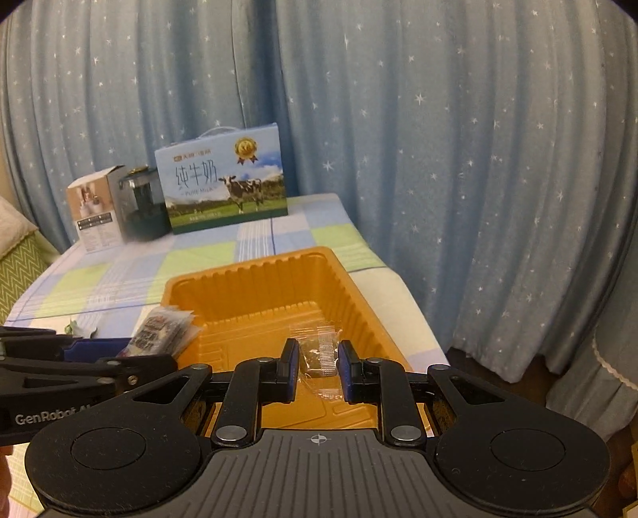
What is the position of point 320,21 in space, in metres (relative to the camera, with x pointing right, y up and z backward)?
(0.007, 0.656, -0.562)

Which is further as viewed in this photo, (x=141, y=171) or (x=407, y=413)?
(x=141, y=171)

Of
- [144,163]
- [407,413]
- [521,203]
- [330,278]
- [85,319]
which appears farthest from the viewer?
[144,163]

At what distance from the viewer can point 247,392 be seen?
74 mm

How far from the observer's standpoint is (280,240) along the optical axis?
1.815 ft

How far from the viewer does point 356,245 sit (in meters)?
0.518

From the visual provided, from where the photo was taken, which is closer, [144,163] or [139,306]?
[139,306]

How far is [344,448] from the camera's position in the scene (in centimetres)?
5.3

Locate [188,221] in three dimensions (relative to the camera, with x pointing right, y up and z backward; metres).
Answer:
(-0.293, 0.124, -0.627)

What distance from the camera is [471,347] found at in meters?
1.115

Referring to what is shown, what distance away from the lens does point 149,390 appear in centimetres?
7.1

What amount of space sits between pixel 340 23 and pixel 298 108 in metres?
0.271

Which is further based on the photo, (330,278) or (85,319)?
(85,319)

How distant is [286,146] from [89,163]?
32.49 inches

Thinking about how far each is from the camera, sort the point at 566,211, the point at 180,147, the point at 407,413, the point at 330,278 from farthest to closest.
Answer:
the point at 566,211, the point at 180,147, the point at 330,278, the point at 407,413

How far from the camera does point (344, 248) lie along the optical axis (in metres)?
0.510

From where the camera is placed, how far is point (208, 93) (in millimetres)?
638

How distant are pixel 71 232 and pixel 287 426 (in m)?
1.474

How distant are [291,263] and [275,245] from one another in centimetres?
17.3

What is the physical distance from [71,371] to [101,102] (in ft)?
3.753

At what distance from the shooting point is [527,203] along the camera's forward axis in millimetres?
741

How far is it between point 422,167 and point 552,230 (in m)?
0.464

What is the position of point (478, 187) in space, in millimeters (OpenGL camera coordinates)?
(484, 266, -780)
